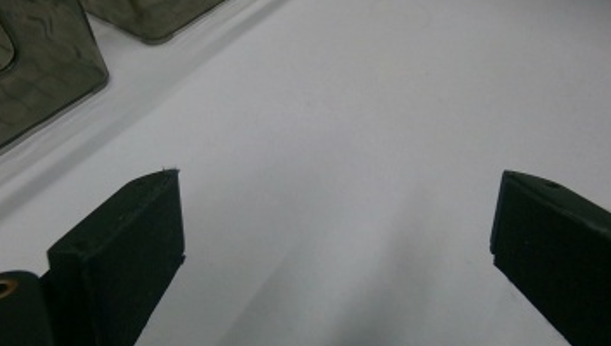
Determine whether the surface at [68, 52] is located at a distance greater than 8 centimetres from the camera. Yes.
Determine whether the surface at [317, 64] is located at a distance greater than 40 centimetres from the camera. No.
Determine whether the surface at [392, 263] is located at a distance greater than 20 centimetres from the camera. No.
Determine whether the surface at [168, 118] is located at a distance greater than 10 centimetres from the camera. Yes.
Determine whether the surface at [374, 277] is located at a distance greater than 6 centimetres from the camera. Yes.
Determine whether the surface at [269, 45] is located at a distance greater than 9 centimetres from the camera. Yes.
